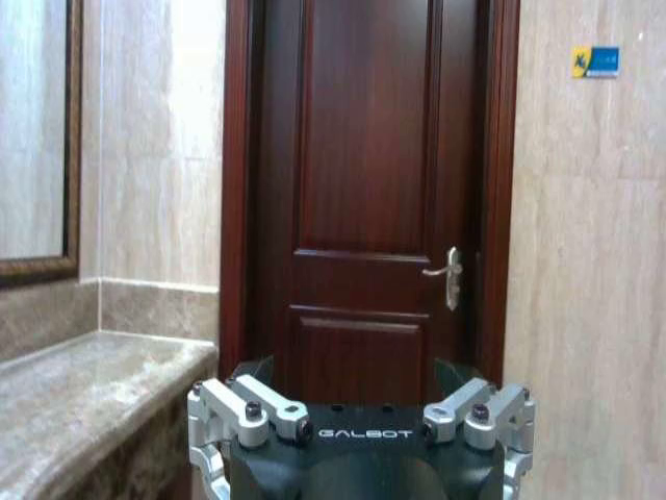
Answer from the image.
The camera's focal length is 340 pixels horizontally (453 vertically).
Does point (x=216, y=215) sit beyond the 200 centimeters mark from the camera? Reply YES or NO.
NO.
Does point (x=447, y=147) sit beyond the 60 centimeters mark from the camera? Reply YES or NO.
YES.
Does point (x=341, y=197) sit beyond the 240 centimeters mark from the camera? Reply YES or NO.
NO.
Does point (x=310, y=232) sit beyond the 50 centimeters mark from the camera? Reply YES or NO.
YES.
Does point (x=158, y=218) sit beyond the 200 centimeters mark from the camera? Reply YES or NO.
NO.
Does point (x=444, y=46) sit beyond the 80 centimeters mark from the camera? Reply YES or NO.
YES.
